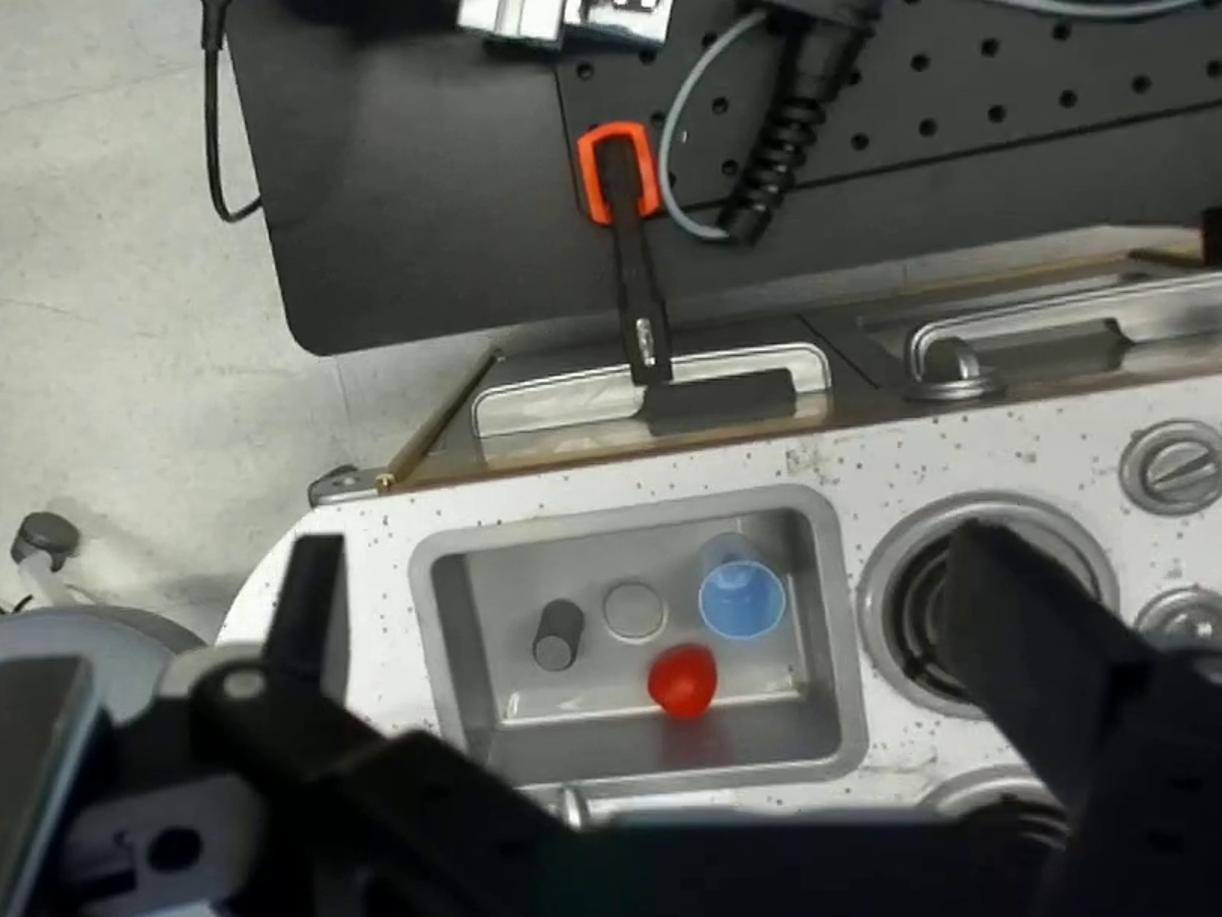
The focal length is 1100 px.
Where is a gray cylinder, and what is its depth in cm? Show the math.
Pixel: (559, 635)
Endpoints: (549, 671), (568, 599)
Apparent span = sqrt((568 - 549)^2 + (671 - 599)^2) = 74 px
True span: about 5.1 cm
Depth = focal length * true span / apparent span = 1100 * 5.1 / 74 = 75.8 cm
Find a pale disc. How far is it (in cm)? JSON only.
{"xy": [635, 611], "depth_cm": 74.0}
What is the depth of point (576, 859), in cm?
8.2
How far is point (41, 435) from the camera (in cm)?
136.0
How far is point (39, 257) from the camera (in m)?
1.297
